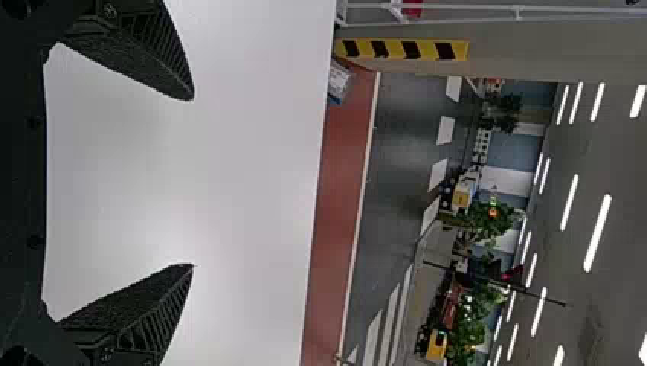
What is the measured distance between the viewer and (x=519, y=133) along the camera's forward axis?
42.627 ft

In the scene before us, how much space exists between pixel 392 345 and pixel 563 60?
18.834 feet

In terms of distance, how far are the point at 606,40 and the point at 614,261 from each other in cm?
426.6

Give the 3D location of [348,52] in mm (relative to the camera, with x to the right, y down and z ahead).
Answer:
(159, -820, 2096)

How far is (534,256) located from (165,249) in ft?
36.397

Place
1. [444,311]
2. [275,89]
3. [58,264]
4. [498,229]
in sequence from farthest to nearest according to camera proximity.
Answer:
[444,311], [498,229], [275,89], [58,264]

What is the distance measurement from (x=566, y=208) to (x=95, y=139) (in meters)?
8.843

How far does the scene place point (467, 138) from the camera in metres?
11.080

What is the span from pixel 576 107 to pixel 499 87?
491.5 centimetres

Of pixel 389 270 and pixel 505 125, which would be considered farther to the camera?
pixel 505 125

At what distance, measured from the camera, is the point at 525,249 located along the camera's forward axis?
1088.0 centimetres

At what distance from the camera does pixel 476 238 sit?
8.338m

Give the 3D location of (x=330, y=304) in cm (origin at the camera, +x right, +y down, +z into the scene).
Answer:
(6.4, 118.2, 317.6)

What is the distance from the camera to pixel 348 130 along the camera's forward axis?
2733 mm

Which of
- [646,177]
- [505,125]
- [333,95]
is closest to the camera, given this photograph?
[333,95]

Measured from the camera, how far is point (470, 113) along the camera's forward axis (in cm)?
1031.2

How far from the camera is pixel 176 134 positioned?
11.15 inches

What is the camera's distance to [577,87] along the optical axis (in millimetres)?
8744

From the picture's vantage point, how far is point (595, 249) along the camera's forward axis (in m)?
5.048

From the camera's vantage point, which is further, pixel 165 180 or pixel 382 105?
pixel 382 105

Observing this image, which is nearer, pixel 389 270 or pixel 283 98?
pixel 283 98

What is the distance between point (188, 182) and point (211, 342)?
19.7cm

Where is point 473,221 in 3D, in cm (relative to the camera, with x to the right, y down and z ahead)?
(381.4, 102.7, 837.0)
